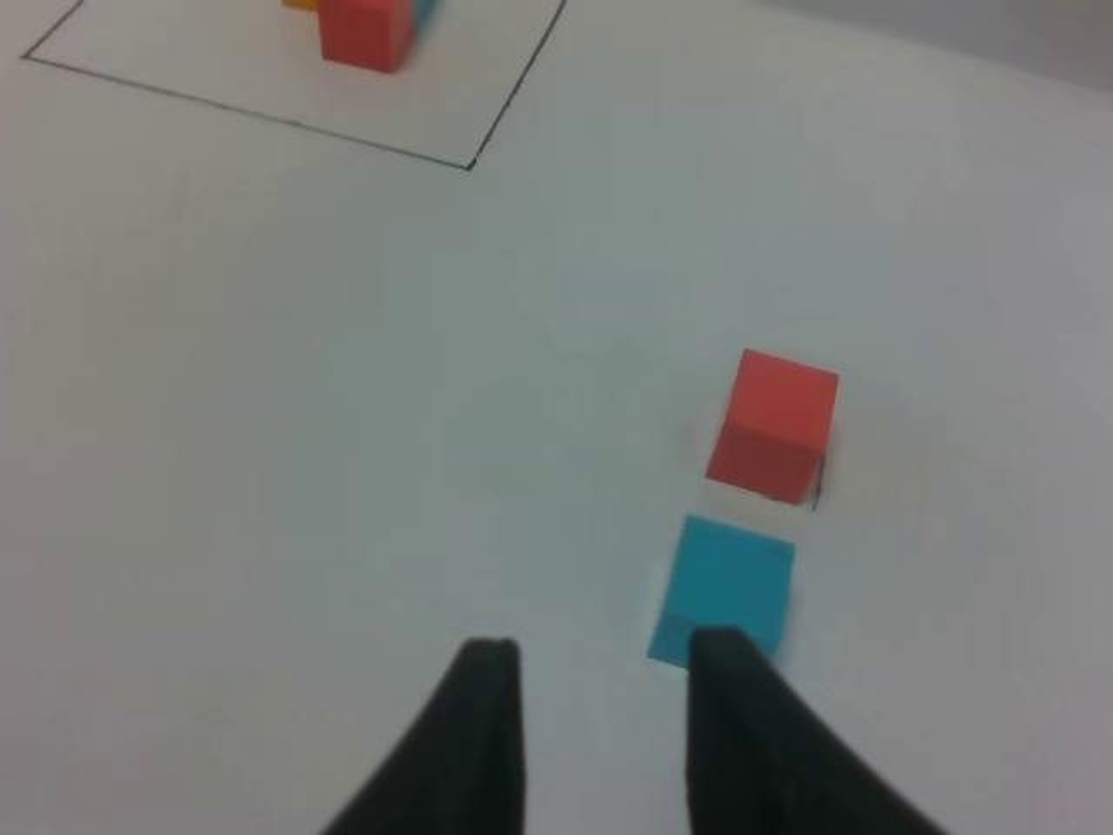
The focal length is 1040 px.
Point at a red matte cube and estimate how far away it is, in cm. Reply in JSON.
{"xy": [771, 447], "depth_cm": 41.0}
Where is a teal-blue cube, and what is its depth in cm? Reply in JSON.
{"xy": [733, 573], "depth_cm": 36.6}
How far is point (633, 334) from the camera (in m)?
0.481
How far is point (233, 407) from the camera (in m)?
0.436
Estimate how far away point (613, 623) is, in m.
0.387
